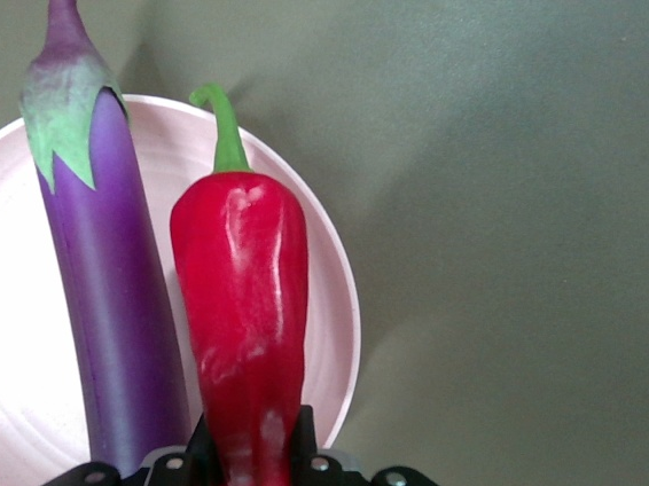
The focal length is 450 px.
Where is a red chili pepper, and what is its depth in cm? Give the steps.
Position in the image: (237, 222)
Endpoints: (188, 321), (306, 311)
Span in the image = sqrt((306 - 188)^2 + (321 - 311)^2) = 118 px
True span ≈ 3.6 cm
Depth = focal length * true span / span in the image = 450 * 3.6 / 118 = 13.7 cm
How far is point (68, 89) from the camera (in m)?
0.14
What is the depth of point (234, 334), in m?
0.13
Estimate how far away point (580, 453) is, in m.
0.21
